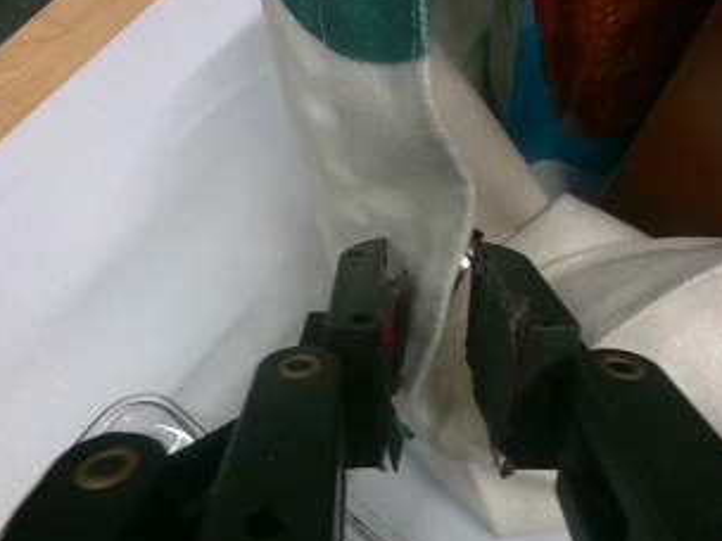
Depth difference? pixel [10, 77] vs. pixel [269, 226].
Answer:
84 millimetres.
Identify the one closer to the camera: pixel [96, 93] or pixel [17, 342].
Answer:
Pixel [17, 342].
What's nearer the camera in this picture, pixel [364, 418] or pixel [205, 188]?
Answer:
Pixel [364, 418].
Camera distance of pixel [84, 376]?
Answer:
191 millimetres.
